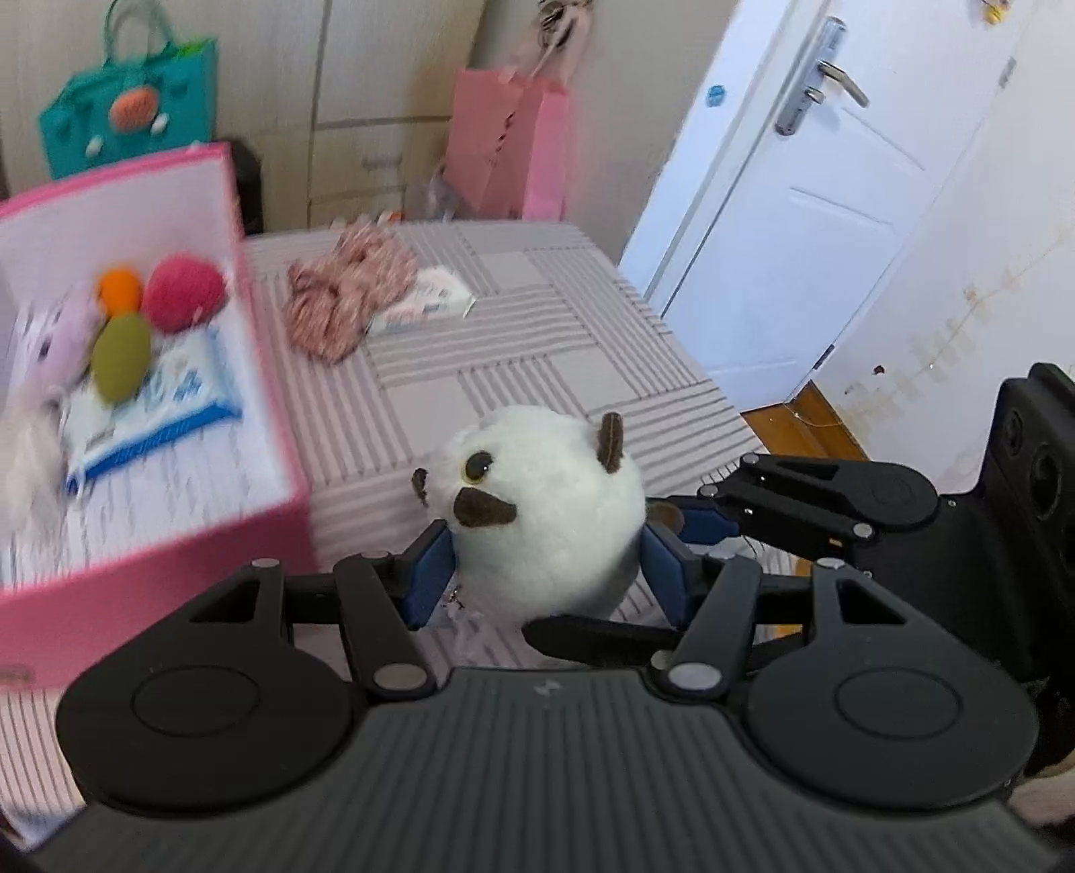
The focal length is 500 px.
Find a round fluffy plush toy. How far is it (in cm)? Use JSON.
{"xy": [543, 516], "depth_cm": 13.7}
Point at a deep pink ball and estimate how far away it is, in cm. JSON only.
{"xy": [182, 293], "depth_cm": 26.5}
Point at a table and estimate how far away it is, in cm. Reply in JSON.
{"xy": [537, 356], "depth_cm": 37.3}
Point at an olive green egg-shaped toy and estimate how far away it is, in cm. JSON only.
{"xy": [121, 357], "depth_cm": 20.6}
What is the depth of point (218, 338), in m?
0.286
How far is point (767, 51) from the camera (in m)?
0.490
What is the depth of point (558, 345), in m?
0.388
